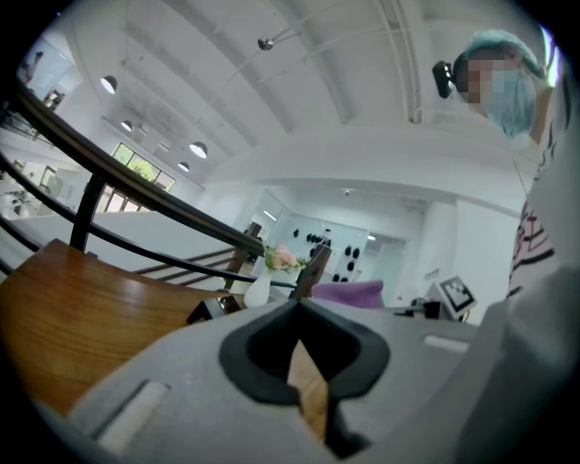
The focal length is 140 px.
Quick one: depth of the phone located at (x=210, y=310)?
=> 0.30 metres
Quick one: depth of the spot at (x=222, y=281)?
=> 2.25 metres
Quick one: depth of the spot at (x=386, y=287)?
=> 2.99 metres
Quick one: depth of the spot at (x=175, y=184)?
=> 4.85 metres
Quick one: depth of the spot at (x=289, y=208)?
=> 4.92 metres
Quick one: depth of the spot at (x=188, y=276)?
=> 1.80 metres
